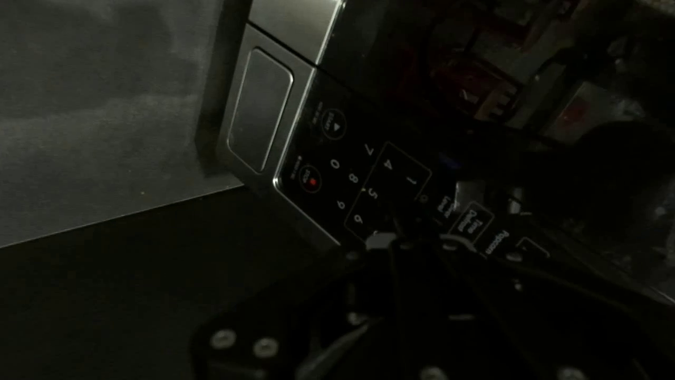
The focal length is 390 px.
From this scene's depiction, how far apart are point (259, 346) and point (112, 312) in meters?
0.19

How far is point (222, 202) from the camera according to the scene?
13.90 inches

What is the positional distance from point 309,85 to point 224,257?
160mm

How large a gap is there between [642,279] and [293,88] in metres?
0.18

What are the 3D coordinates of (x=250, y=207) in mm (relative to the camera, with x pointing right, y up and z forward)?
(-82, -16, 364)

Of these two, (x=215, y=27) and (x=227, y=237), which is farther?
(x=227, y=237)

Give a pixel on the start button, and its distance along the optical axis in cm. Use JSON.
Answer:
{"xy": [334, 125], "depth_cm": 21.5}

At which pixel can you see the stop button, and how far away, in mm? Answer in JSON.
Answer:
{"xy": [309, 178], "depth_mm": 234}

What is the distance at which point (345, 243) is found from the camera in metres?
0.23

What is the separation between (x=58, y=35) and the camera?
0.603 feet

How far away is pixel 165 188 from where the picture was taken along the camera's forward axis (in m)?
0.31

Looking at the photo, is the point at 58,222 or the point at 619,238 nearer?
the point at 619,238

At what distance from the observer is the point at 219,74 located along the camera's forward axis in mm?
275

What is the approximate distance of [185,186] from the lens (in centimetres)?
32.3

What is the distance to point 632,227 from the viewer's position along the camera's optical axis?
14.2cm

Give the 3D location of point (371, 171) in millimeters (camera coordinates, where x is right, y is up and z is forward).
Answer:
(18, 10, 206)

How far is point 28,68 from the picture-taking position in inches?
7.21

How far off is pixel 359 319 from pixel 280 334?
41mm

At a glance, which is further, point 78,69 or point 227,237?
point 227,237

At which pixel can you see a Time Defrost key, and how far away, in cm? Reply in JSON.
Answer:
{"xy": [469, 222], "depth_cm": 17.8}
